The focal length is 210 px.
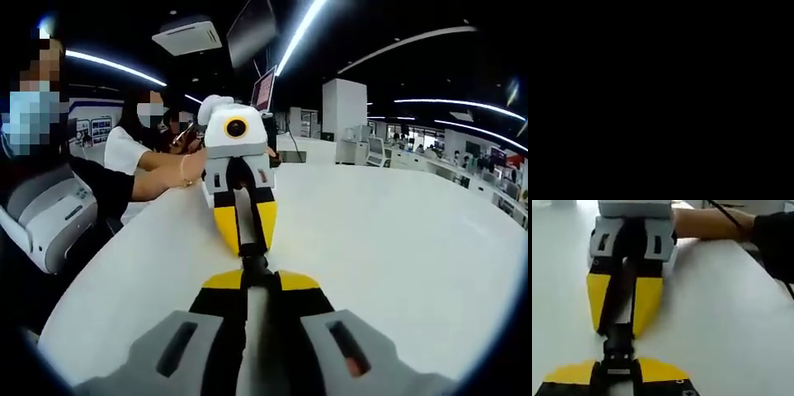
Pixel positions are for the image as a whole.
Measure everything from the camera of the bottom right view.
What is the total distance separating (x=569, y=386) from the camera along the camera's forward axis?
3.18 inches

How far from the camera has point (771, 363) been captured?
0.136m

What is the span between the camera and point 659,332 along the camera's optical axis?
0.540ft

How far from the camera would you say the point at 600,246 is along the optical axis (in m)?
0.186

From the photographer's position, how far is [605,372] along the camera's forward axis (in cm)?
11.7

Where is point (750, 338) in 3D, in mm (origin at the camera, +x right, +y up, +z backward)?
(73, -35, -161)

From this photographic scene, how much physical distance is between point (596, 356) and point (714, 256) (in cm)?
23.4

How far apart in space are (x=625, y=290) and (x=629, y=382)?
4.48 inches

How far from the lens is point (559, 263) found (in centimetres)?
26.6

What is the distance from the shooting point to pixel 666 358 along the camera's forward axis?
142 millimetres

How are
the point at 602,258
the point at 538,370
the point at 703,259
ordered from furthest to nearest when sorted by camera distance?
1. the point at 703,259
2. the point at 602,258
3. the point at 538,370

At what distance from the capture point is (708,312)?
0.619 feet

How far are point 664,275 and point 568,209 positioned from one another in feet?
2.135

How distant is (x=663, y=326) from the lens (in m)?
0.171

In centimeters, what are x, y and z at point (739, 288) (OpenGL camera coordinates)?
(8.8, 0.8, -22.9)

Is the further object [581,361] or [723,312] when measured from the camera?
[723,312]

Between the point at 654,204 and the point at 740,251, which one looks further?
the point at 740,251

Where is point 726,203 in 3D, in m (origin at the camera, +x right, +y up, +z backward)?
(0.734, 0.959, -2.042)

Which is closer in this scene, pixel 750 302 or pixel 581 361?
pixel 581 361

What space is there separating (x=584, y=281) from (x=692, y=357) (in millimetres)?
152

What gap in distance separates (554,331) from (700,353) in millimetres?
114

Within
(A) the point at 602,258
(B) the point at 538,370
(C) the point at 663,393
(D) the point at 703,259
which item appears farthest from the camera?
(D) the point at 703,259
